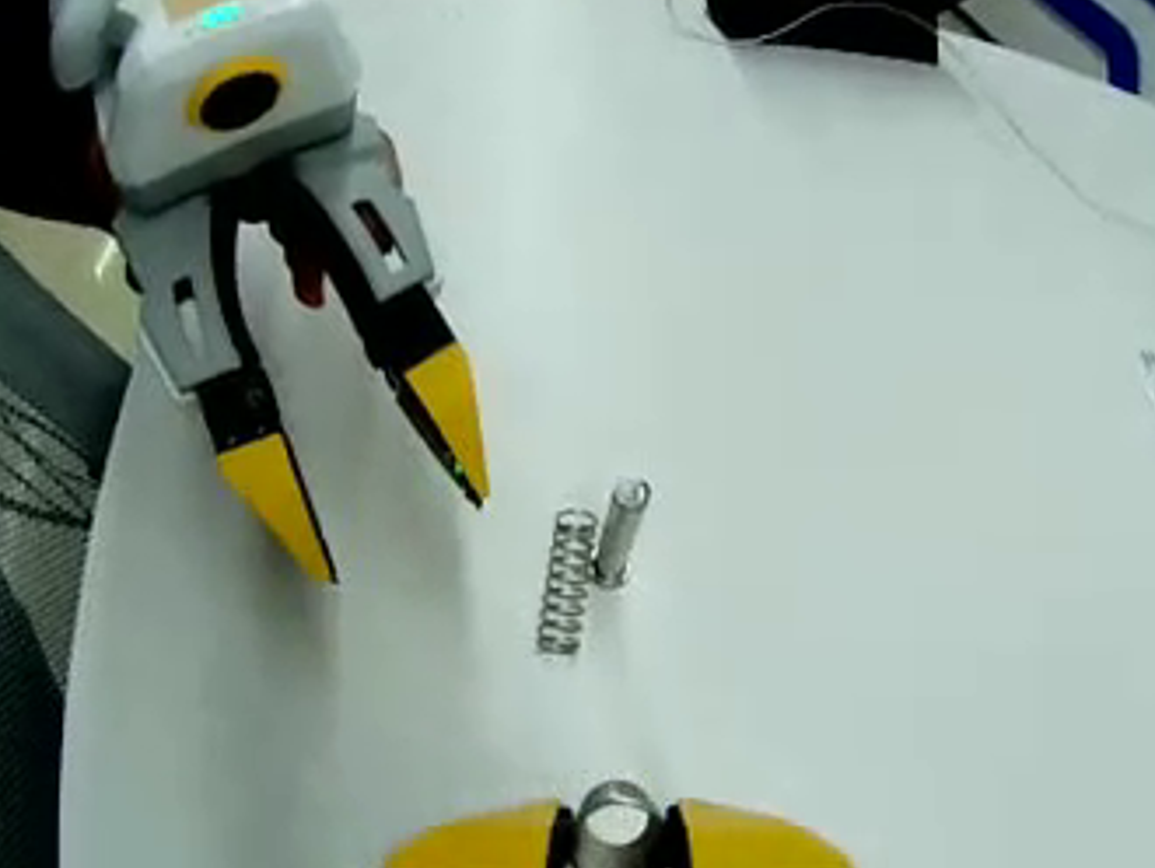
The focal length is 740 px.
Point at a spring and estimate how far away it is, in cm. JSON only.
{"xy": [565, 593], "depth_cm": 26.0}
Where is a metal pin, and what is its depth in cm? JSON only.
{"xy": [628, 502], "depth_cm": 22.3}
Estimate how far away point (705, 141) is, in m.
0.441
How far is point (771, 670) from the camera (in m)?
0.260
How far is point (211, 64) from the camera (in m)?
0.139
